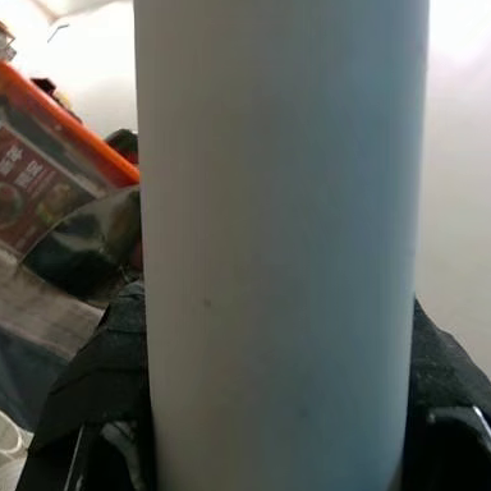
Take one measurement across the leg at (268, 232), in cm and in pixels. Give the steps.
True span ≈ 3.1 cm
Endpoints: (145, 232), (416, 232)
Span in pixels = 416 − 145 = 271 px
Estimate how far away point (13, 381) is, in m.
0.582
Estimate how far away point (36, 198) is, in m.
1.010
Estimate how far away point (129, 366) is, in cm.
6.8
